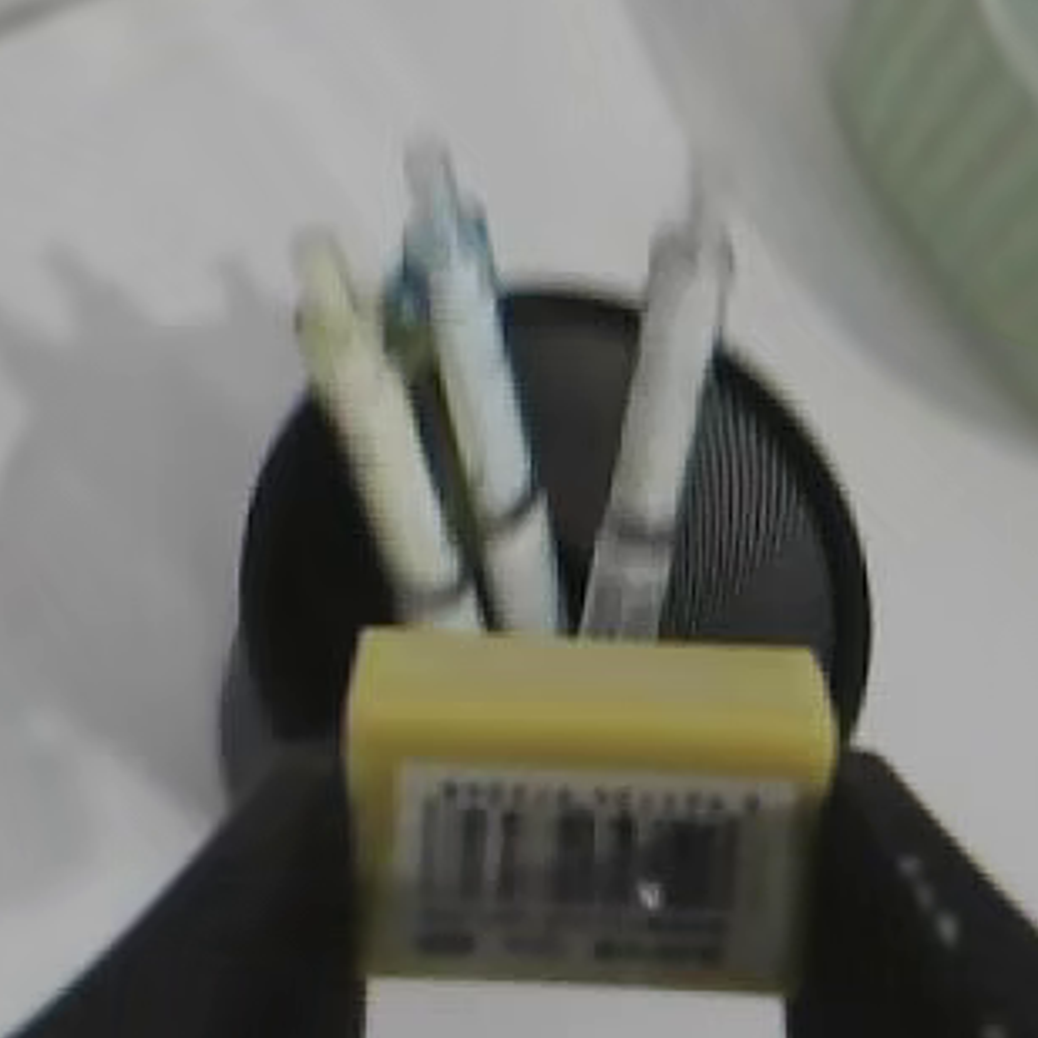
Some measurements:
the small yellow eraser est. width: 3 centimetres
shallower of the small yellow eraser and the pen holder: The small yellow eraser
